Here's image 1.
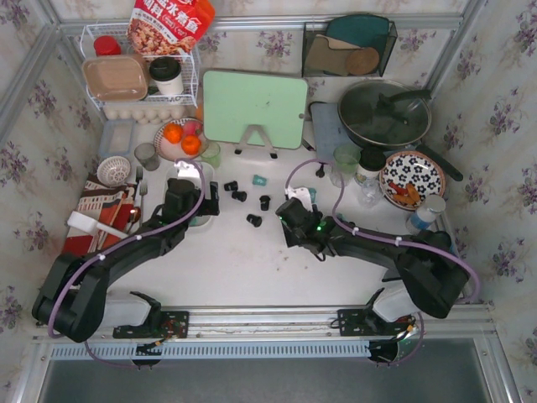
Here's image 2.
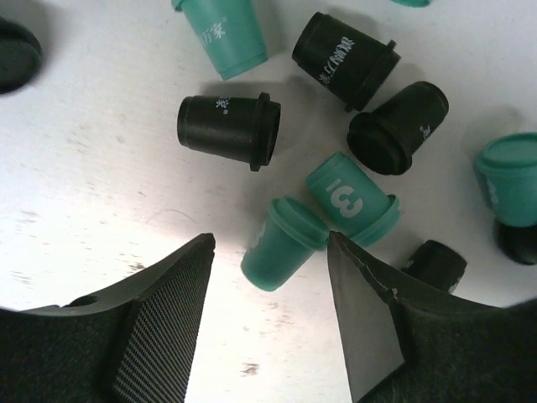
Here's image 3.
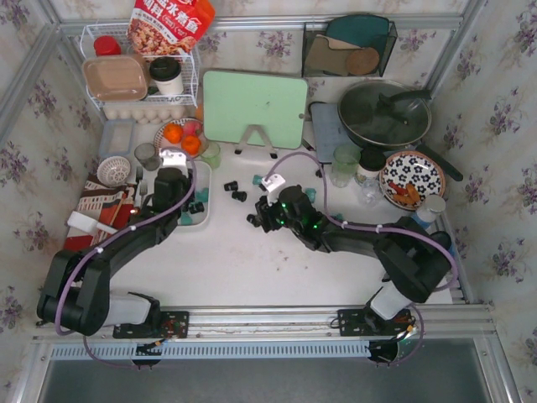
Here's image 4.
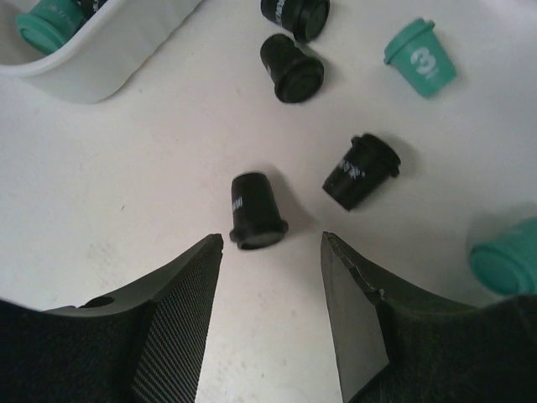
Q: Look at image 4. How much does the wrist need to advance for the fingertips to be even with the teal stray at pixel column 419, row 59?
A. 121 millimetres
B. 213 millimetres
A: A. 121 millimetres
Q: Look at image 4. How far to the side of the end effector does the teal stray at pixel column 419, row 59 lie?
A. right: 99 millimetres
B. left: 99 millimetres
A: A. right: 99 millimetres
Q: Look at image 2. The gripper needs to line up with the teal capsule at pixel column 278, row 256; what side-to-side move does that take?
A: Right: 10 millimetres.
